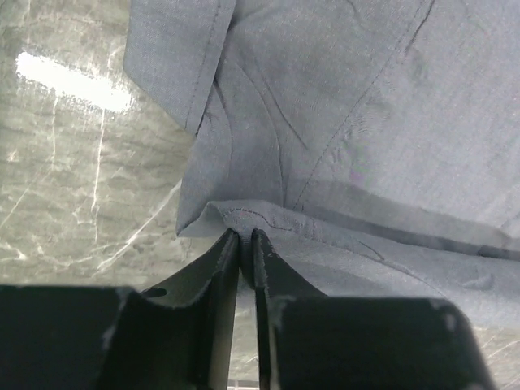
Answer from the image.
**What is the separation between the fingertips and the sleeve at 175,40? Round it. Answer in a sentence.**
The sleeve at 175,40 sits 9 cm from the gripper's fingertips.

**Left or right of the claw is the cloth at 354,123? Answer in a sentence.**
For alignment with the cloth at 354,123, the direction of travel is right.

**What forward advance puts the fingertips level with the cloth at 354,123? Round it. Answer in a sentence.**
The remaining forward travel before the fingers are even with the cloth at 354,123 is 8 cm.

